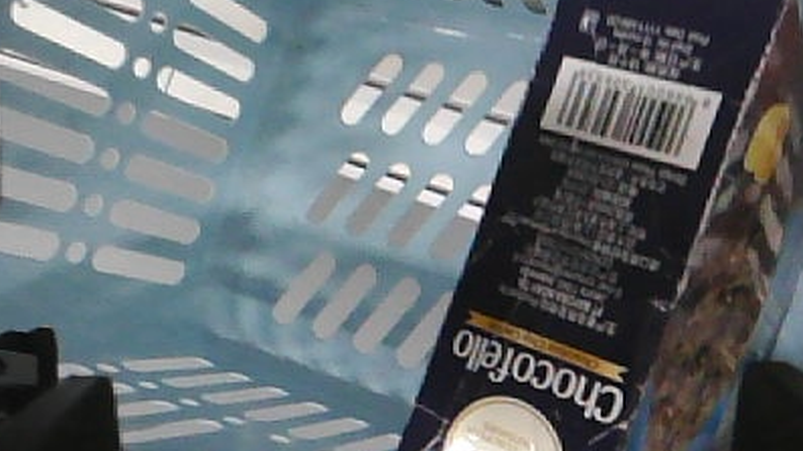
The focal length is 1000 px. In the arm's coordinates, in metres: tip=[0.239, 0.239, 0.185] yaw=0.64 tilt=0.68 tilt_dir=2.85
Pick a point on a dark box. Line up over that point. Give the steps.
Dark box: pixel (563, 449)
Where the gripper would land: (576, 421)
Error right in the picture ≈ -0.003 m
Error up in the picture ≈ -0.005 m
Picture right, in the arm's axes = (cos(yaw), sin(yaw)) = (cos(0.64), sin(0.64)) = (0.802, 0.597)
Picture up, in the arm's axes = (-sin(yaw), cos(yaw)) = (-0.597, 0.802)
Move = error right * picture right + error up * picture up = -0.003 * (0.802, 0.597) + (-0.005) * (-0.597, 0.802) = (0.001, -0.006) m
Goal = tip + move = (0.239, 0.239) + (0.001, -0.006) = (0.240, 0.233) m
Distance to move = sqrt(0.001^2 + (-0.006)^2) = 0.006 m
Lined up before the move (within 0.02 m)? 0.006 < 0.02, so yes
